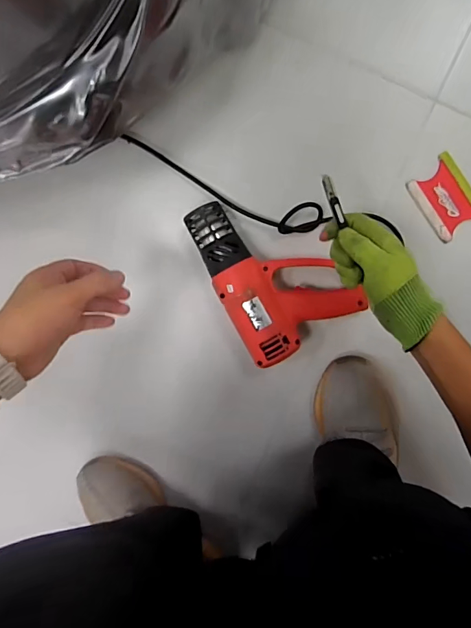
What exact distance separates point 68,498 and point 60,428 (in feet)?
0.332

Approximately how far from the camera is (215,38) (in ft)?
1.398

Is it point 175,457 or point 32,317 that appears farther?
point 175,457

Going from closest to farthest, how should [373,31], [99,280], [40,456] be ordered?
[99,280], [373,31], [40,456]

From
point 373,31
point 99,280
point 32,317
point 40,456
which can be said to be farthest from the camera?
point 40,456

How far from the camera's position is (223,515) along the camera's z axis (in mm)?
672

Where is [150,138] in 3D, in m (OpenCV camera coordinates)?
(-0.111, -0.233, 0.563)

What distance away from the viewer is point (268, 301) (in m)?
0.548

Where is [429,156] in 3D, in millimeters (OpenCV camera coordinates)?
(256, -208, 527)

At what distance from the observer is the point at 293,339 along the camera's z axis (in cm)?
55.5

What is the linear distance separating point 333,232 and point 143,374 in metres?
0.366

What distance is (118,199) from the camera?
60.9 cm

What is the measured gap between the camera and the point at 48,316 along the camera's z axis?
15.39 inches

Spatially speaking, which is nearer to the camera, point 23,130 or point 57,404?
point 23,130

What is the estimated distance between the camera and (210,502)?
0.671 meters

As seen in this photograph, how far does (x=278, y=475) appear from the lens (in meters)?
0.660

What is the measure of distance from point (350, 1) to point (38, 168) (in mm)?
438

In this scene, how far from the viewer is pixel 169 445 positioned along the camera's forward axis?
67.2 cm

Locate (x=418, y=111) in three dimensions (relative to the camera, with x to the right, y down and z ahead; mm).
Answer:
(242, -268, 525)

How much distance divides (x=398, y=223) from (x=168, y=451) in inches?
18.62

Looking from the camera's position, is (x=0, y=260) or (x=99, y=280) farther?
(x=0, y=260)

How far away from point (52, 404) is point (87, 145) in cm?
38.7
